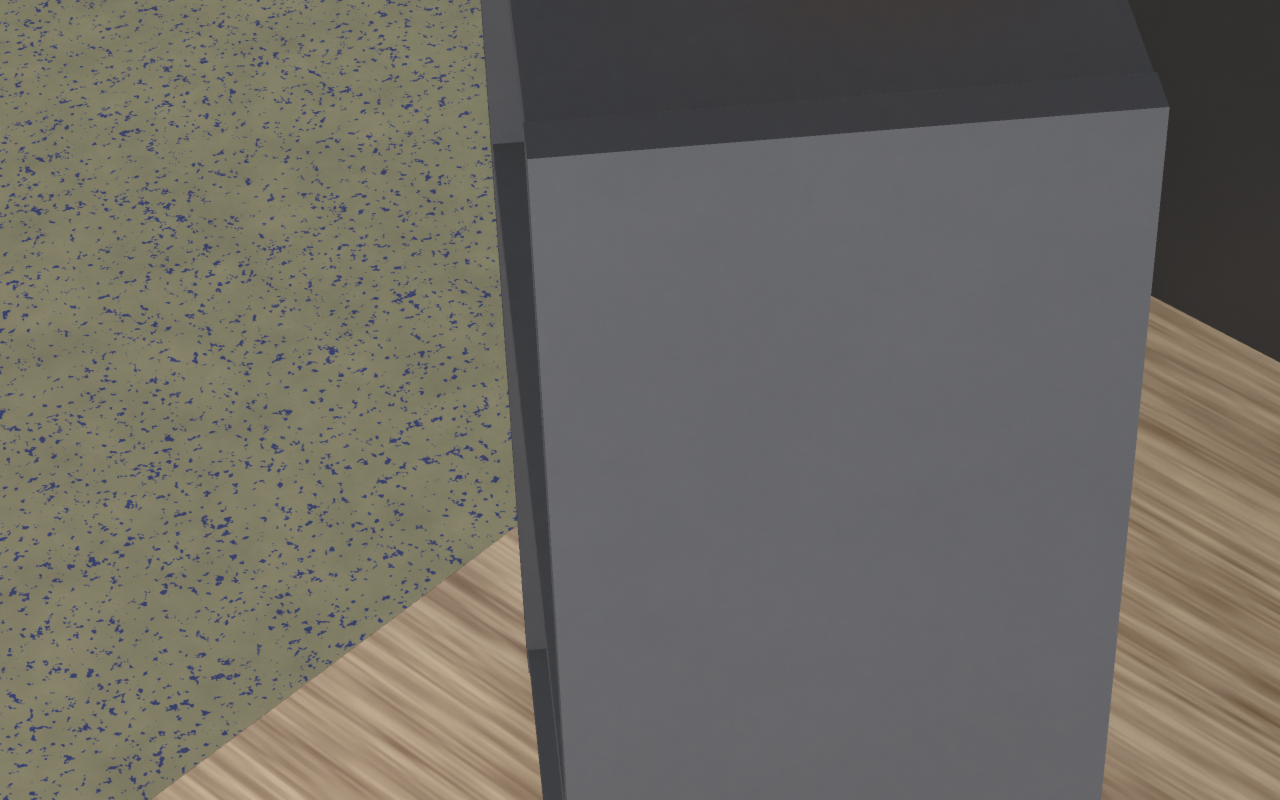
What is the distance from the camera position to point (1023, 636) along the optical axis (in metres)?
0.899

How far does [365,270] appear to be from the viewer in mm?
3020

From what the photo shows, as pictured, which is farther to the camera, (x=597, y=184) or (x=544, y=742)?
(x=544, y=742)

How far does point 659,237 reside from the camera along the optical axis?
0.795m

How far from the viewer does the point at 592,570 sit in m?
0.866

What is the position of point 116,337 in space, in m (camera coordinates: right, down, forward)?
(-0.464, -0.055, 2.960)

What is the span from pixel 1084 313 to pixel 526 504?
1.777ft

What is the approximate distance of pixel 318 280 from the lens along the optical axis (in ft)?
9.880

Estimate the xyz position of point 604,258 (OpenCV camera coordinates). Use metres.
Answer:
(-0.008, -0.034, 0.797)

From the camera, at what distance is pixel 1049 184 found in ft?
2.611

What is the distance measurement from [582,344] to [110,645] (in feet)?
6.291

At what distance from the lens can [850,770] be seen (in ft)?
3.045

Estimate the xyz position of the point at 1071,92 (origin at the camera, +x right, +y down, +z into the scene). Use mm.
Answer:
(102, -73, 789)

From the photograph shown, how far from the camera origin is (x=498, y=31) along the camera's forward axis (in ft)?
3.887

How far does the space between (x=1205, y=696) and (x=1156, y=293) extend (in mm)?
256

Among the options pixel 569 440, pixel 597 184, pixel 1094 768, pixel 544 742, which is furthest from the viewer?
pixel 544 742

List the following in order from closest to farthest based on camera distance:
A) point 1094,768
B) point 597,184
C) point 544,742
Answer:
point 597,184
point 1094,768
point 544,742

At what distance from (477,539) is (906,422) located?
1927 millimetres

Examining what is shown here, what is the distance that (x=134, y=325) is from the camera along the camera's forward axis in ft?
9.749

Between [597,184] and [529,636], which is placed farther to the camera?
[529,636]

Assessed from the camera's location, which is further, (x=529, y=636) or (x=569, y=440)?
(x=529, y=636)

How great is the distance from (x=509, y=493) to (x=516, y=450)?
58.24 inches

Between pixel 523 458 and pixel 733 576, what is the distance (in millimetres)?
455
